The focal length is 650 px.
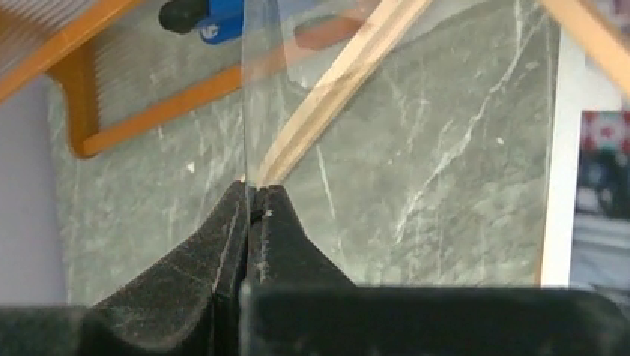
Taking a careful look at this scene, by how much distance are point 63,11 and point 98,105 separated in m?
0.251

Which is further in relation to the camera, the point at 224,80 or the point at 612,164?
the point at 224,80

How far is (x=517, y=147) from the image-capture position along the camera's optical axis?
0.438 metres

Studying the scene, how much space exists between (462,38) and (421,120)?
0.222 feet

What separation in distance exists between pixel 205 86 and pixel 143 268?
241mm

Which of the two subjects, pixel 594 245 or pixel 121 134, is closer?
pixel 594 245

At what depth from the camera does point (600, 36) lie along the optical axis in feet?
1.295

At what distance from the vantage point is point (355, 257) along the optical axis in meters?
0.536

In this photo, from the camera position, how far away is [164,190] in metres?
0.724

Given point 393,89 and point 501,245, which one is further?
point 393,89

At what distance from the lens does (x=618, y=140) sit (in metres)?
0.391

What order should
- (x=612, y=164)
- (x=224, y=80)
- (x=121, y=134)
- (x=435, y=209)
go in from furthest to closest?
(x=121, y=134) → (x=224, y=80) → (x=435, y=209) → (x=612, y=164)

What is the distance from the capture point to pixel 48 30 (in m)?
0.593

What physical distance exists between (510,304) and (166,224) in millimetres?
712

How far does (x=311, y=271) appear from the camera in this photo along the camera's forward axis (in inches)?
3.60

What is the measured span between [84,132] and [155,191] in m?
0.147

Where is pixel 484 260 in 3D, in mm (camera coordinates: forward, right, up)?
(456, 115, -55)

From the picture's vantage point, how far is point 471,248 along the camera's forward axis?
46.3cm

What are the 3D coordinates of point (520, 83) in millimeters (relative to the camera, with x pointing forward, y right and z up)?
(435, 136, 63)

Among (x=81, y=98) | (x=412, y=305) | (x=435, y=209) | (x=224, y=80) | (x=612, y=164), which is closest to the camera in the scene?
(x=412, y=305)

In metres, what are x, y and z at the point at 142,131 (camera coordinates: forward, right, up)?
(0.729, -0.196, 0.053)

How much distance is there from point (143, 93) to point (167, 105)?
7.1cm

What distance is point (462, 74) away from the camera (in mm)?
465
